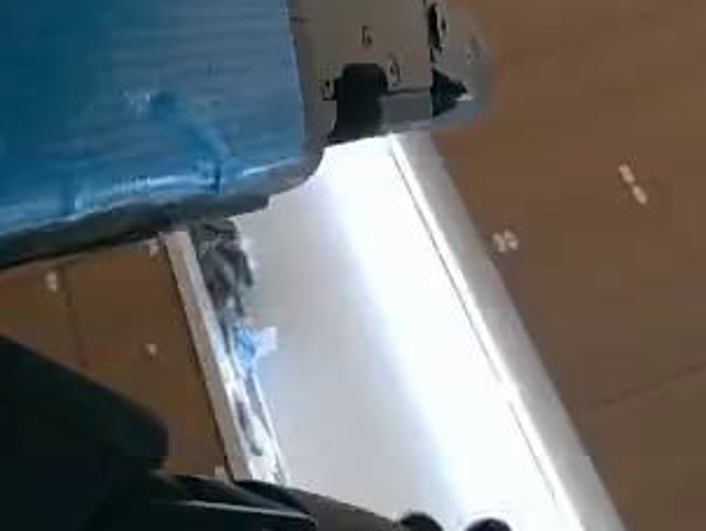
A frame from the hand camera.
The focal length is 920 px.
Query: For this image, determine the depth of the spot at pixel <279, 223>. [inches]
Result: roughly 97.8 in
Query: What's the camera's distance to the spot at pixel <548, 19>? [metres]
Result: roughly 2.562 m
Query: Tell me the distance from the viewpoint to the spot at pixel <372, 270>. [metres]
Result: roughly 2.374 m
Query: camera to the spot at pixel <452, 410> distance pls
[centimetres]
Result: roughly 213.1 cm
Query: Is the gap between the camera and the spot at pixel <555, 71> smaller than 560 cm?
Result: yes
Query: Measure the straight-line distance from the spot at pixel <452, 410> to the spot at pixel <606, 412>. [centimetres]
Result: roughly 36.7 cm
